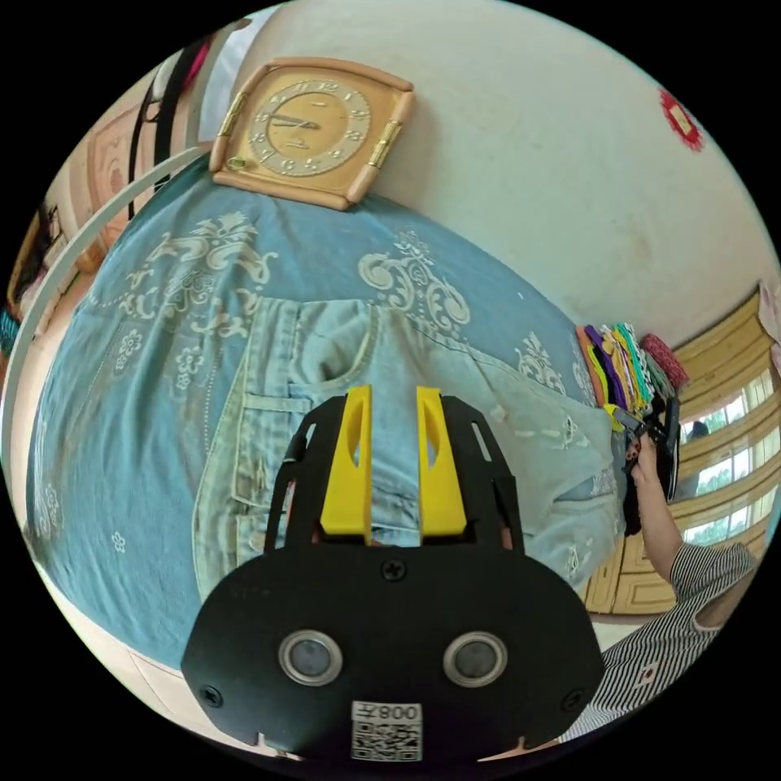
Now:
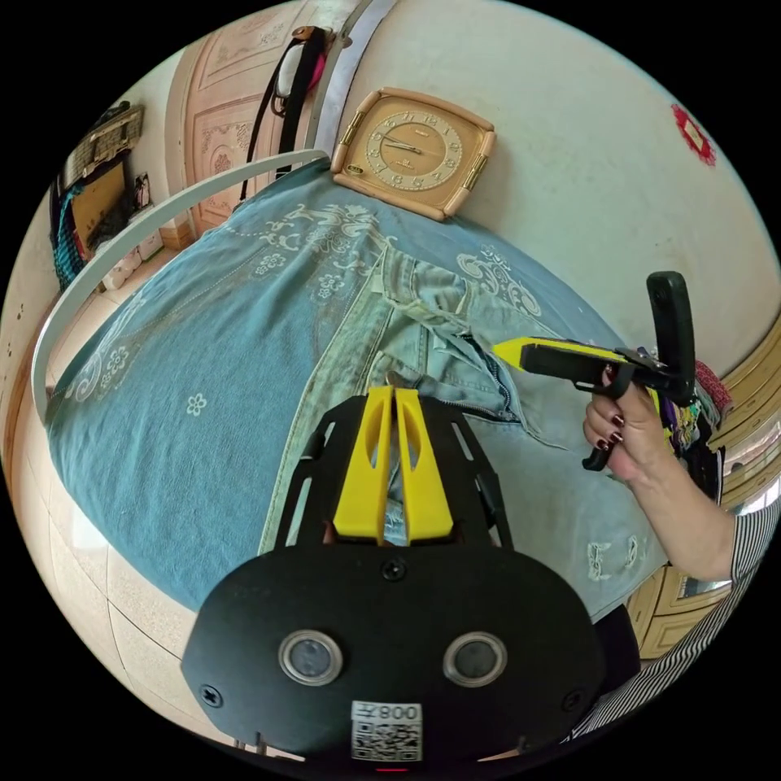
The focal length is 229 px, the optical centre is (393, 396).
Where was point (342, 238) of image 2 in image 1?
[205, 277]
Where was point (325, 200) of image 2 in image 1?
[196, 216]
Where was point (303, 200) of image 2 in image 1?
[171, 225]
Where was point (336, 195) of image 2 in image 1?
[212, 204]
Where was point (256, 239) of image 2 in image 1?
[116, 310]
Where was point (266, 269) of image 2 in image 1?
[125, 360]
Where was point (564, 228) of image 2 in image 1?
[503, 202]
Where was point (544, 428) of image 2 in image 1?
hidden
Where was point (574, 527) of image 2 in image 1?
hidden
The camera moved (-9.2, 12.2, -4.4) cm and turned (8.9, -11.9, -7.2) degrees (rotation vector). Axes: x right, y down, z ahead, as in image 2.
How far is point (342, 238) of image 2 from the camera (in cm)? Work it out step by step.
Same point in image 1: (205, 277)
Lens distortion: too large to triangulate
Depth by eye ~ 33.3 cm
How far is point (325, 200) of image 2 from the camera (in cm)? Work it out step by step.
Same point in image 1: (196, 216)
Lens distortion: too large to triangulate
Depth by eye ~ 37.7 cm
